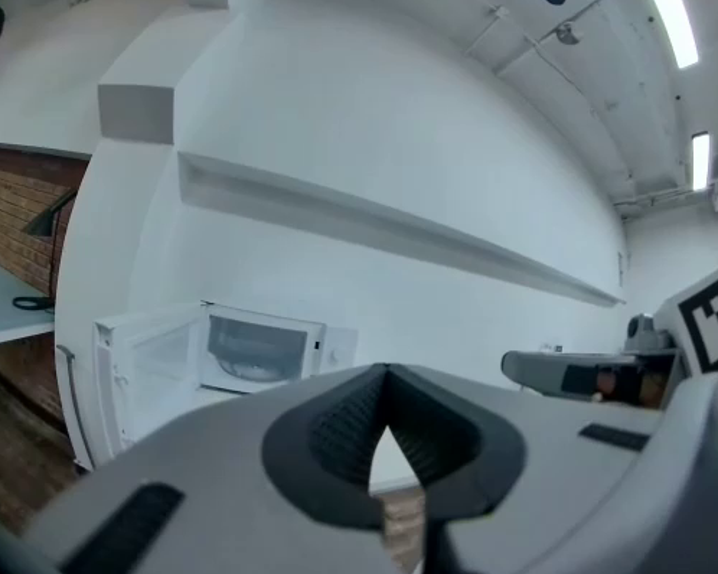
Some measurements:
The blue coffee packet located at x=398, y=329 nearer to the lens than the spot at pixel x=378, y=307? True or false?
No blue coffee packet in this image.
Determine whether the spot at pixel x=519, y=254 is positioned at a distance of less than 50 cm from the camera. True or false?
False.
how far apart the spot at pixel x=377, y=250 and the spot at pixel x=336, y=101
68.9 cm.
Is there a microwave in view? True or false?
True.
